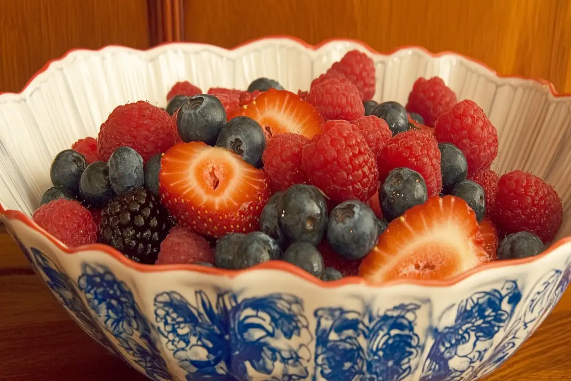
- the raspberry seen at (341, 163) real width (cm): 2.0
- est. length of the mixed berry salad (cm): 15.5
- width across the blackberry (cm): 2.1
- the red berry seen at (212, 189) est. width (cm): 3.3
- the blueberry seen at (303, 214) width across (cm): 1.4
